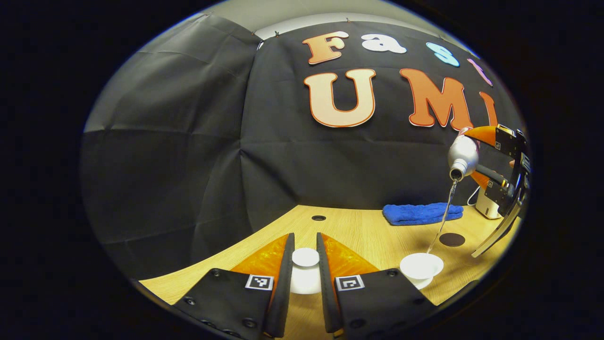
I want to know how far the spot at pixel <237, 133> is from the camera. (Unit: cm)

66.0 centimetres or so.

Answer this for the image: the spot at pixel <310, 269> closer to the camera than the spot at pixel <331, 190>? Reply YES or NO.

YES

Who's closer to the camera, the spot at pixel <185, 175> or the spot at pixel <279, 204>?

Pretty sure it's the spot at pixel <185, 175>.

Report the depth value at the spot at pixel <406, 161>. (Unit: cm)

That's 53.4 centimetres.

